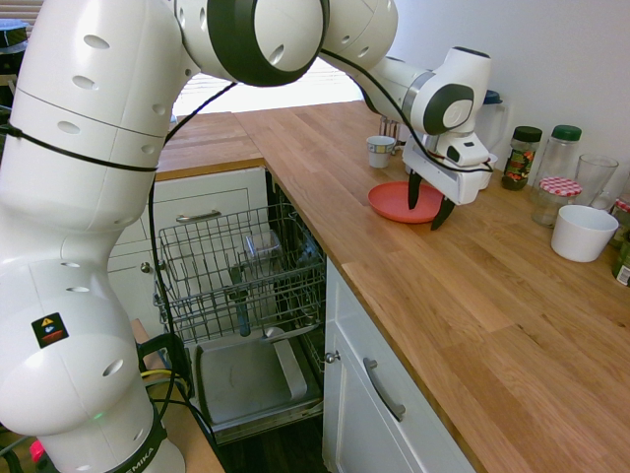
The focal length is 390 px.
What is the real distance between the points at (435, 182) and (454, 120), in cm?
16.6
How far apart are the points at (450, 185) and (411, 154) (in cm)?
13.1
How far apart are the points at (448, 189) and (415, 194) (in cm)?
12.4
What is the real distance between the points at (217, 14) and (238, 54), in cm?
3.2
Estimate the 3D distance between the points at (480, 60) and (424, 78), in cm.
9.9
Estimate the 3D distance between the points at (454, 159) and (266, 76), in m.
0.47
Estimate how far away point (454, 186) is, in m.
0.73
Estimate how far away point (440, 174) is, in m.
0.76
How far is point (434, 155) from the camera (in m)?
0.75
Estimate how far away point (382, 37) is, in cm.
44.9
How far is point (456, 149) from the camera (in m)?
0.69
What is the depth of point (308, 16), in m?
0.31
